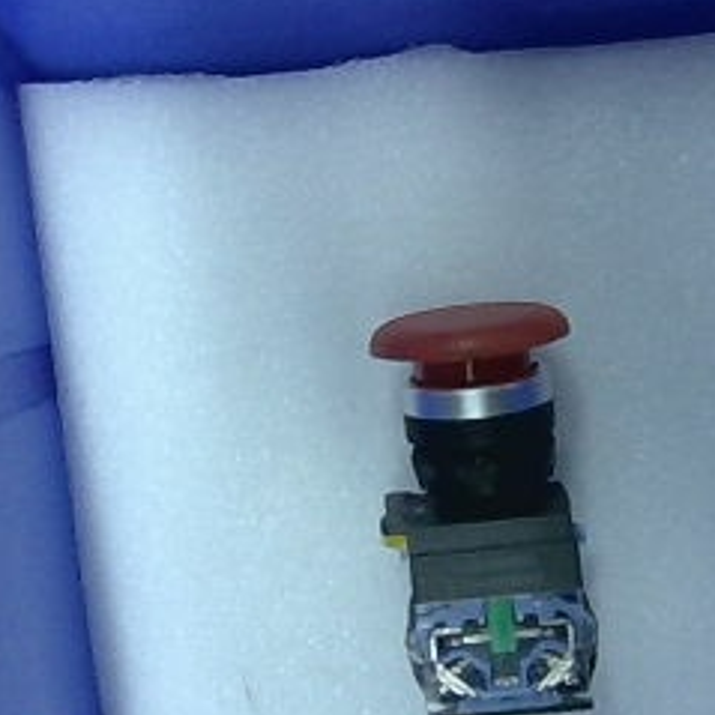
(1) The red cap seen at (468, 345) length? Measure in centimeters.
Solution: 3.5 cm
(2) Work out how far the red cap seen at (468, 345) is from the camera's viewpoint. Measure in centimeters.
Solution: 25.0 cm
